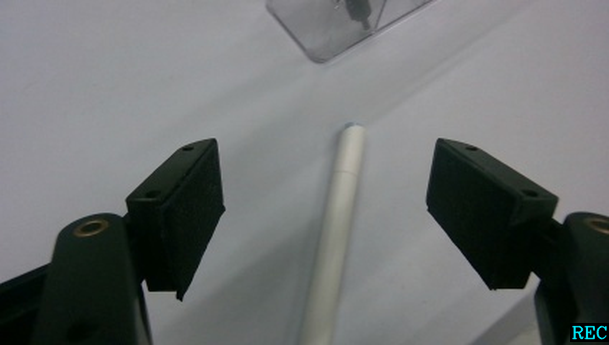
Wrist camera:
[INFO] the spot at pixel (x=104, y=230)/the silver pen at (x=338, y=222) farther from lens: the silver pen at (x=338, y=222)
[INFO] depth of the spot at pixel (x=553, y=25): 20.2 cm
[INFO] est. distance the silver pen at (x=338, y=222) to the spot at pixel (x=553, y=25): 19.9 cm
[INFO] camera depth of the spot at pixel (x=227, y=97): 17.4 cm
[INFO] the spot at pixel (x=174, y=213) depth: 7.3 cm
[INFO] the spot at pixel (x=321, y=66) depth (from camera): 18.4 cm
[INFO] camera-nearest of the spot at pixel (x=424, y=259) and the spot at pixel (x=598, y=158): the spot at pixel (x=424, y=259)
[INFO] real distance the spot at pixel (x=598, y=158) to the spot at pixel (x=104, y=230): 23.0 cm
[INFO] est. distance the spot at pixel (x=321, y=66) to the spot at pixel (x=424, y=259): 12.0 cm
